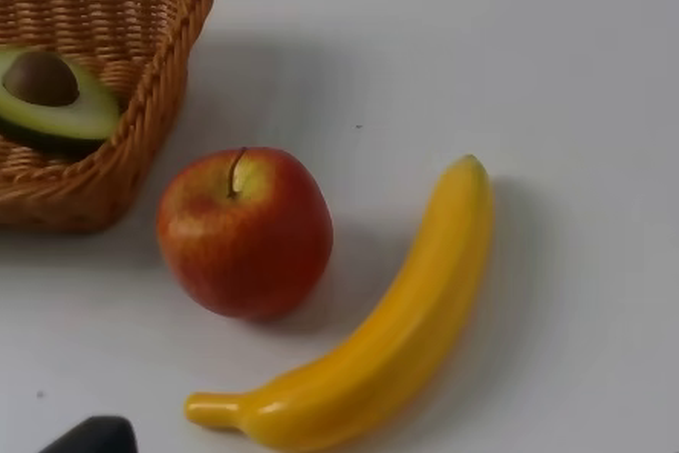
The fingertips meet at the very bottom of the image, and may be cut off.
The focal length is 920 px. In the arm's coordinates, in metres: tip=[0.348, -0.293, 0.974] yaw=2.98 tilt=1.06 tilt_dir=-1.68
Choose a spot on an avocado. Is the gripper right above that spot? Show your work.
Avocado: pixel (45, 100)
Where the gripper would land: below the picture
Offset right in the picture ≈ -0.245 m
Offset up in the picture ≈ 0.291 m
Picture right, in the arm's axes = (cos(yaw), sin(yaw)) = (cos(2.98), sin(2.98)) = (-0.987, 0.161)
Picture up, in the arm's axes = (-sin(yaw), cos(yaw)) = (-0.161, -0.987)
Move = offset right × picture right + offset up × picture up = -0.245 × (-0.987, 0.161) + 0.291 × (-0.161, -0.987) = (0.195, -0.327) m
New position = tip + move = (0.348, -0.293) + (0.195, -0.327) = (0.543, -0.620) m
Length of the move = √(0.195² + (-0.327)²) = 0.381 m
Lined up (within 0.02 m)? 0.381 ≥ 0.02, so no
